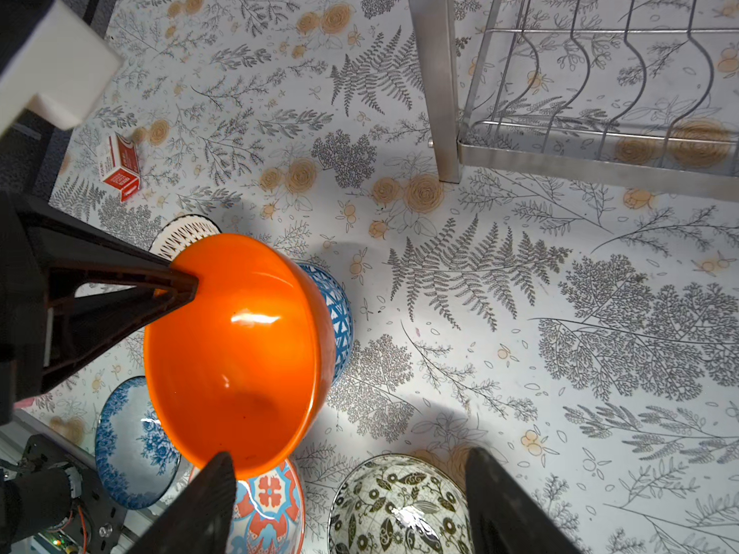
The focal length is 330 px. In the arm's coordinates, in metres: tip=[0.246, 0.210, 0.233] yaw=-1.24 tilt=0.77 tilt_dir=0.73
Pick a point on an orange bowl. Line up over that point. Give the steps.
Orange bowl: at (241, 353)
Spot straight below the gripper: (435, 397)
Offset right in the image: about -0.097 m
Offset up in the image: about 0.031 m
Image right, in the arm's axes = (cos(yaw), sin(yaw)) = (cos(-1.24), sin(-1.24)) = (0.325, -0.946)
Image up, in the arm's axes = (-sin(yaw), cos(yaw)) = (0.946, 0.325)
Move = offset right * image right + offset up * image up = -0.097 * (0.325, -0.946) + 0.031 * (0.946, 0.325) = (-0.002, 0.102) m
New position = tip + move = (0.246, 0.210) + (-0.002, 0.102) = (0.244, 0.312) m
Distance to move = sqrt((-0.002)^2 + 0.102^2) = 0.102 m
Lined up already (within 0.02 m)? 0.102 >= 0.02, so no
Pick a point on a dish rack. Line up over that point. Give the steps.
Dish rack: at (642, 83)
Spot straight below the gripper: (435, 397)
Offset right in the image: about 0.189 m
Offset up in the image: about 0.254 m
Image right, in the arm's axes = (cos(yaw), sin(yaw)) = (cos(-1.24), sin(-1.24)) = (0.325, -0.946)
Image up, in the arm's axes = (-sin(yaw), cos(yaw)) = (0.946, 0.325)
Move = offset right * image right + offset up * image up = 0.189 * (0.325, -0.946) + 0.254 * (0.946, 0.325) = (0.302, -0.096) m
New position = tip + move = (0.246, 0.210) + (0.302, -0.096) = (0.548, 0.114) m
Distance to move = sqrt(0.302^2 + (-0.096)^2) = 0.317 m
Lined up already (within 0.02 m)? 0.317 >= 0.02, so no
